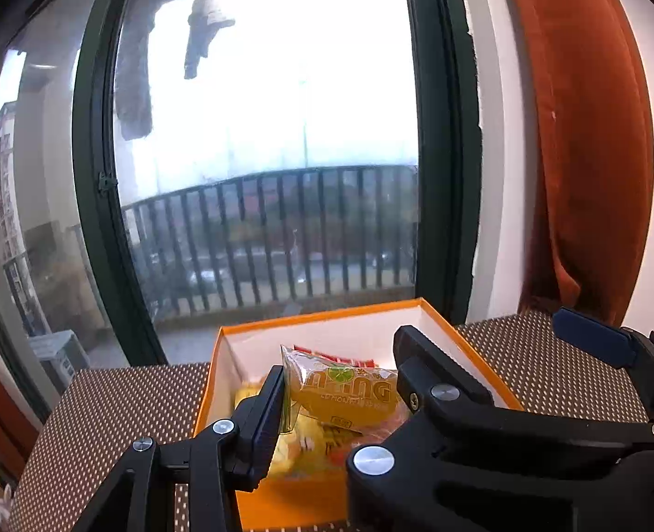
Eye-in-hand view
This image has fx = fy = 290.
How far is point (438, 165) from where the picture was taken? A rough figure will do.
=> The depth is 58 centimetres.
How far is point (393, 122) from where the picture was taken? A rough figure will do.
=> The depth is 57 centimetres.
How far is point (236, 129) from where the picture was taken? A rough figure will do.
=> The depth is 53 centimetres.
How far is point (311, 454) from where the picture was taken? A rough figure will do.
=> The depth is 23 centimetres.
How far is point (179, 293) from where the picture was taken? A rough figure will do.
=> The depth is 63 centimetres.
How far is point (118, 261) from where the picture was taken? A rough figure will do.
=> The depth is 54 centimetres.
